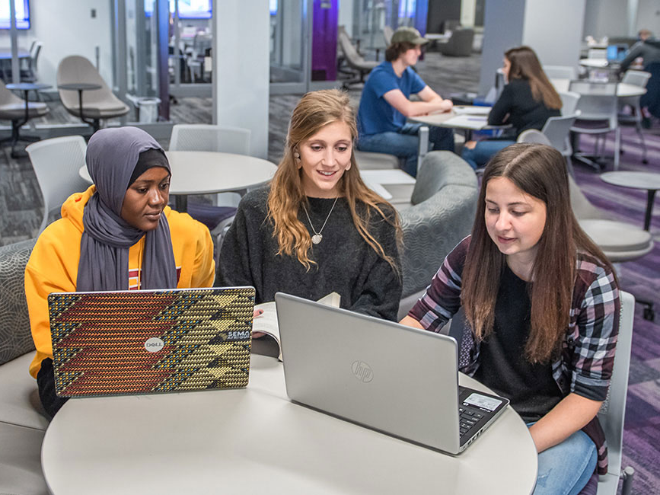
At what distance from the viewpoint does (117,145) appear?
6.82 feet

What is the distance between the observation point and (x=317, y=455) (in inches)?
63.4

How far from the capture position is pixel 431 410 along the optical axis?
1.54 m

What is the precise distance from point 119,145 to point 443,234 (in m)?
1.62

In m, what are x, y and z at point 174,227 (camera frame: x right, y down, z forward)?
(-0.43, -0.06, 2.32)

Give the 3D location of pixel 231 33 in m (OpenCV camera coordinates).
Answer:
(-0.61, -1.33, 5.21)

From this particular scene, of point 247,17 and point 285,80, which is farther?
point 285,80

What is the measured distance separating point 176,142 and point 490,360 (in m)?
3.23

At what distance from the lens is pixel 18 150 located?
794 cm

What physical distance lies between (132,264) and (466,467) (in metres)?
1.08

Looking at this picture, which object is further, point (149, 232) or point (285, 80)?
point (285, 80)

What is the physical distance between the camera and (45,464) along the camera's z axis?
5.13 ft

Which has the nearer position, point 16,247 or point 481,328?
point 481,328

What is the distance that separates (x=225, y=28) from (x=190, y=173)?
1406 mm

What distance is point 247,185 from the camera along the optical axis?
4.00 m

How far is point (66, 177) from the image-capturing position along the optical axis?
4.19m

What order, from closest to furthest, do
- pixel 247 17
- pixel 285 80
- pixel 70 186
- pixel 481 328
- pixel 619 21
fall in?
1. pixel 481 328
2. pixel 70 186
3. pixel 247 17
4. pixel 285 80
5. pixel 619 21

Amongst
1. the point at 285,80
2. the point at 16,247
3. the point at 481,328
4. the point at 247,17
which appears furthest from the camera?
the point at 285,80

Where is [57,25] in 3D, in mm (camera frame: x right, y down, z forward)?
(-2788, -2269, 8546)

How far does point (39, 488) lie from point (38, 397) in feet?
1.51

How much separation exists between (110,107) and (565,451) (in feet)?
23.4

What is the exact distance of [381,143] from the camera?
5711 mm

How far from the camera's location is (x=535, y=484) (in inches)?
62.9
